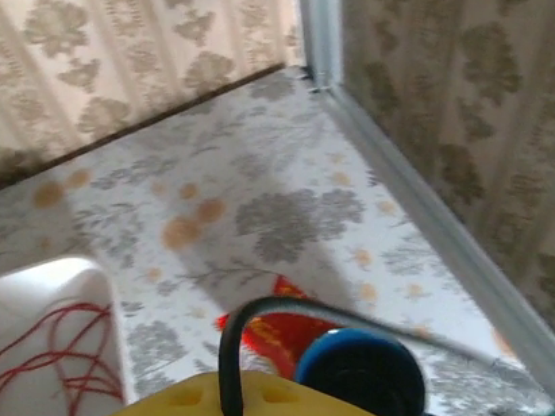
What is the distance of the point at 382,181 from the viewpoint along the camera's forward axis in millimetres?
560

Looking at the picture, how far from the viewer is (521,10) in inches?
14.17

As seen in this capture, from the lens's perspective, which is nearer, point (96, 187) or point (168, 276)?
point (168, 276)

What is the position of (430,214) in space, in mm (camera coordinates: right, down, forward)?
(150, 6, 539)

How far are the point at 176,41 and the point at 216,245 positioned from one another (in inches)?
9.65

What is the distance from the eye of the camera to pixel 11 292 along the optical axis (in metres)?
0.48

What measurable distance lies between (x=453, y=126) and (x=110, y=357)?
0.38 metres

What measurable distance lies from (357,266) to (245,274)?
0.350 feet

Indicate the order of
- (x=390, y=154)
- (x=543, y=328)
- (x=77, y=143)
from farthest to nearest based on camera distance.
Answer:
(x=77, y=143) > (x=390, y=154) > (x=543, y=328)

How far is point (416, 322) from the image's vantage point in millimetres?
472

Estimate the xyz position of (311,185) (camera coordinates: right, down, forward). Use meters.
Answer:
(0.035, -0.024, 0.567)

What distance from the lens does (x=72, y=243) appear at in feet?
1.83

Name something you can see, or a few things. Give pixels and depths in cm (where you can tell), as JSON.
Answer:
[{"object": "thin black lead", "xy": [254, 314]}, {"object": "blue cup", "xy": [362, 374], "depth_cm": 43.7}]

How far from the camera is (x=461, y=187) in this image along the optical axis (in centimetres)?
53.9

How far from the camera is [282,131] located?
2.022 feet

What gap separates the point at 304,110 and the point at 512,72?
273 millimetres

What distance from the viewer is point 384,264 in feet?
1.66
